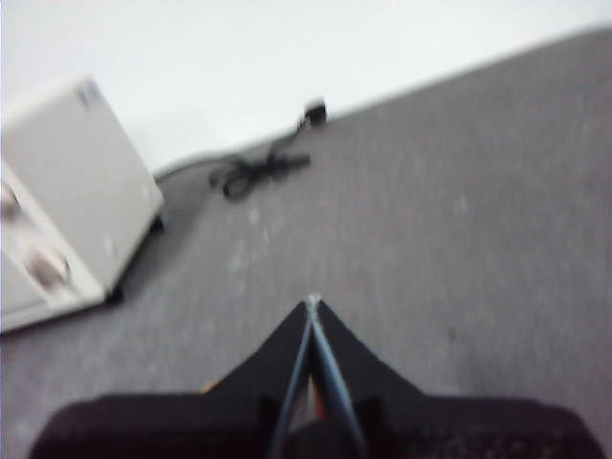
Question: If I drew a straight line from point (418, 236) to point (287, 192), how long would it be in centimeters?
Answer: 22.1 cm

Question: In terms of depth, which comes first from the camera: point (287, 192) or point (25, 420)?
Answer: point (25, 420)

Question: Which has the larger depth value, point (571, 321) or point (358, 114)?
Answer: point (358, 114)

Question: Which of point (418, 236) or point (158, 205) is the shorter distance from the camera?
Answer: point (418, 236)

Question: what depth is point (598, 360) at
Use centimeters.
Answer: 24.6 cm

